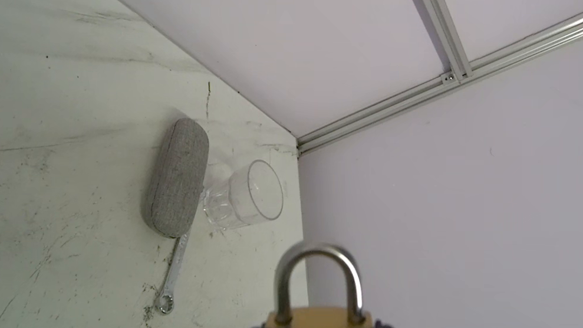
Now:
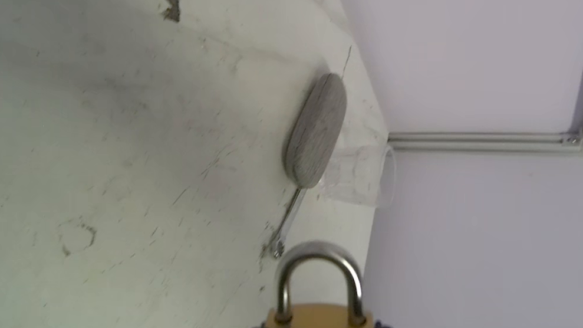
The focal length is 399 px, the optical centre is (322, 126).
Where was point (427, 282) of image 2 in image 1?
[369, 260]
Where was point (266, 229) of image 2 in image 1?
[145, 291]
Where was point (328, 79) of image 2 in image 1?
[176, 127]
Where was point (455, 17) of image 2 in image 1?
[288, 18]
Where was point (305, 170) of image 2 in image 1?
[166, 222]
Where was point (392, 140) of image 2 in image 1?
[302, 143]
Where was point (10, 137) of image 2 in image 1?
out of view
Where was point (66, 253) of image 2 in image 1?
out of view
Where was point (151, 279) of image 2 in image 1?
out of view
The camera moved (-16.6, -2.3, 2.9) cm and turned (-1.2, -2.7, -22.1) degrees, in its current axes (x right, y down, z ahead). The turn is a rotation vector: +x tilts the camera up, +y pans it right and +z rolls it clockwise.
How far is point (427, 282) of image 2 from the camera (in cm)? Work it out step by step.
Match in image 1: (369, 260)
Lens distortion: small, but non-square pixels can throw off triangulation
Estimated depth ≈ 75.8 cm
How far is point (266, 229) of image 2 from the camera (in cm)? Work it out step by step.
Match in image 1: (145, 291)
Lens distortion: small, but non-square pixels can throw off triangulation
Estimated depth ≈ 43.1 cm
